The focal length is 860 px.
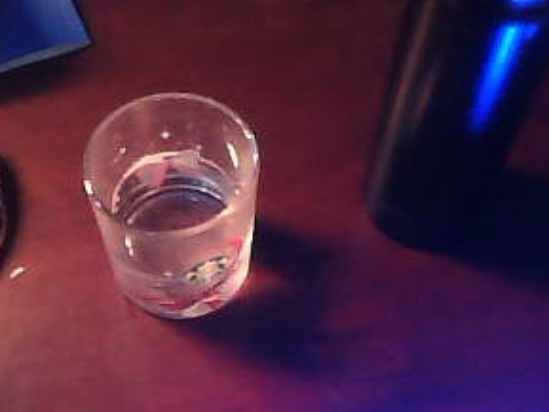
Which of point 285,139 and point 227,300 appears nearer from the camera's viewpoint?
point 227,300

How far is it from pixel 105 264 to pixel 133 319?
3.7 centimetres

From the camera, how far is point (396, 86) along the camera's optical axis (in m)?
0.40

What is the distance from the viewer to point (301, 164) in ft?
1.62

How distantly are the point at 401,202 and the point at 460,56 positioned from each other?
10.6 cm

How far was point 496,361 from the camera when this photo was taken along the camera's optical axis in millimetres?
435

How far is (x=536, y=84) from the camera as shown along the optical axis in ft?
1.23

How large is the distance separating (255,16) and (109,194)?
0.651ft

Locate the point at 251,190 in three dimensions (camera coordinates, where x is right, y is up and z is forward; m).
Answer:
(-0.010, 0.007, 0.384)

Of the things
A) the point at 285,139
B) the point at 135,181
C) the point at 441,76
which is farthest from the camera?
the point at 285,139

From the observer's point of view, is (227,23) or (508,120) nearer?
(508,120)

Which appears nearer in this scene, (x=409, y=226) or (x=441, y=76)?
(x=441, y=76)

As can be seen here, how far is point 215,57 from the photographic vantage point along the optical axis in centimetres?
53.2

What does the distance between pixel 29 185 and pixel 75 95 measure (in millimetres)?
67

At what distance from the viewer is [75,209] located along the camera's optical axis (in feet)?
1.55

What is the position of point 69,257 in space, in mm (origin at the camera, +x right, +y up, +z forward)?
(-110, -28, 455)

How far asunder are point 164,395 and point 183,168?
0.11 m

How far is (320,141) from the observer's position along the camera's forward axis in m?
0.50

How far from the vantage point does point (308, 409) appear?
0.42 metres

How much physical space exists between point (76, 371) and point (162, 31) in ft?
0.75

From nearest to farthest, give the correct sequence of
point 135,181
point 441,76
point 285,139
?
point 441,76 → point 135,181 → point 285,139

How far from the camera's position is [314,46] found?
0.54 m

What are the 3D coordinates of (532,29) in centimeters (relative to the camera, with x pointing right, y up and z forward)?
(9.7, 6.7, 33.8)
